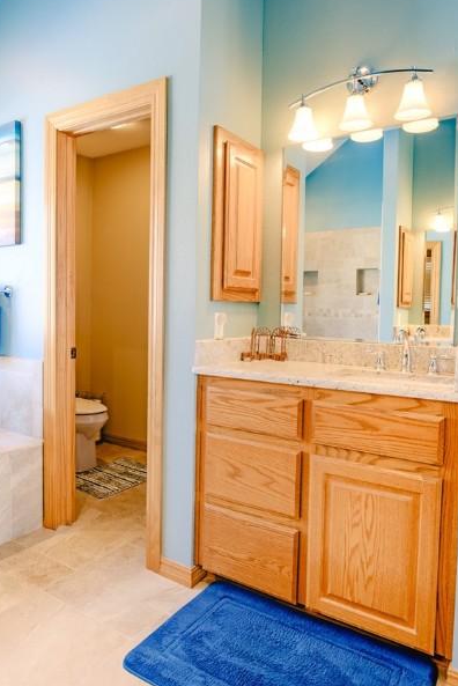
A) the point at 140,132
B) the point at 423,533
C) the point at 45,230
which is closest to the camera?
the point at 423,533

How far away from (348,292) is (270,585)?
4.37 ft

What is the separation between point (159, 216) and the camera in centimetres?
212

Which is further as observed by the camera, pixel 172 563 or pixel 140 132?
pixel 140 132

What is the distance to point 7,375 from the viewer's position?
9.30ft

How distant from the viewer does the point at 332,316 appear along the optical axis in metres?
2.40

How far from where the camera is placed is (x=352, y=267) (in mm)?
2353

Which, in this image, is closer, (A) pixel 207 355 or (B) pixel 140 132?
(A) pixel 207 355

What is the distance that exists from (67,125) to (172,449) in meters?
1.68

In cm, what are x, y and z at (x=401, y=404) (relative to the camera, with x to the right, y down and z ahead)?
(57, 20, 165)

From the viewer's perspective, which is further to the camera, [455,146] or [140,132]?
[140,132]

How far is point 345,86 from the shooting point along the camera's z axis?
7.51ft

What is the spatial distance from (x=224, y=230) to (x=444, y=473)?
1.32m

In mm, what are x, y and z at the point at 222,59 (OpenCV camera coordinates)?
(-30, -1270, 2175)

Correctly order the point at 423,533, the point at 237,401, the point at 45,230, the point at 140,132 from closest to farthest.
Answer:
the point at 423,533 < the point at 237,401 < the point at 45,230 < the point at 140,132

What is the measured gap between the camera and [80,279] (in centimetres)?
442

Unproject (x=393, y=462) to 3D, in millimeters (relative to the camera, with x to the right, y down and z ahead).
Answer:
(556, 402, 1686)

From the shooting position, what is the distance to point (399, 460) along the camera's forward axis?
1.67 meters

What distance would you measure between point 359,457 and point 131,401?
2.78 m

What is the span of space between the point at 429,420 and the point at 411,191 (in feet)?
3.63

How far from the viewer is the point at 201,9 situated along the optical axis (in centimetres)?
200

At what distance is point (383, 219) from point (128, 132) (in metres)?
2.27

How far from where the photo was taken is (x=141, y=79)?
2.17m
